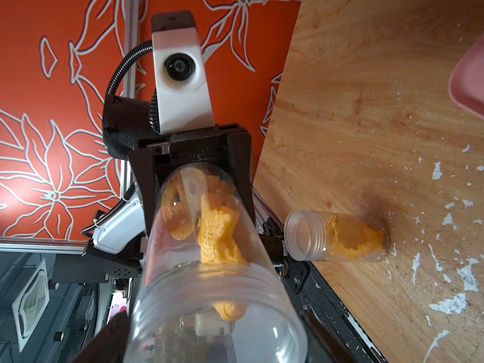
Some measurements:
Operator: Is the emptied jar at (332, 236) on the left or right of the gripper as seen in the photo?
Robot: Right
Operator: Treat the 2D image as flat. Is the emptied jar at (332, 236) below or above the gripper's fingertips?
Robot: Above
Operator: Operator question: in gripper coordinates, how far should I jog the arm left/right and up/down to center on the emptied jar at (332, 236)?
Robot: Right by 0.156 metres, down by 0.096 metres
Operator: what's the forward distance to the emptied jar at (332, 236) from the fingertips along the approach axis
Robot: 0.185 metres
